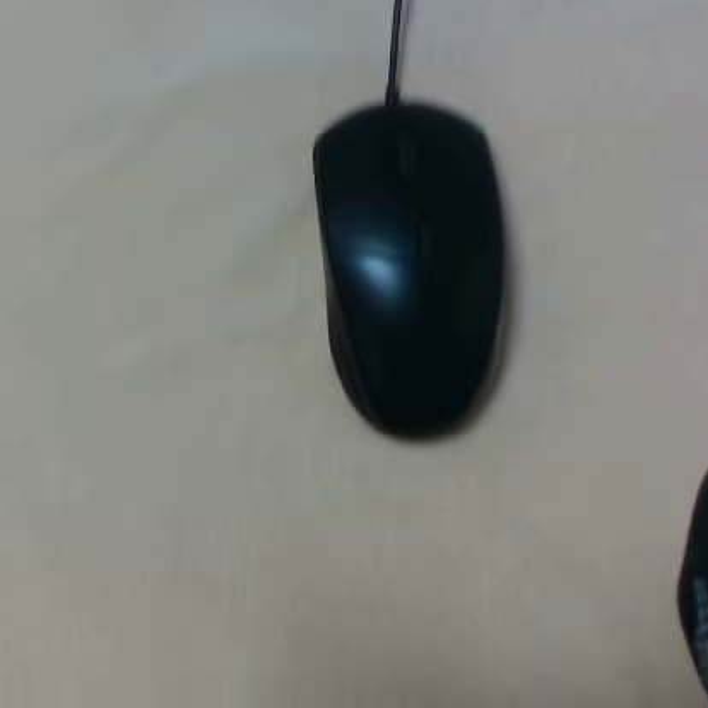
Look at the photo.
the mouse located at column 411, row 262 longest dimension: 110 millimetres.
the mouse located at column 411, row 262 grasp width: 56 millimetres.
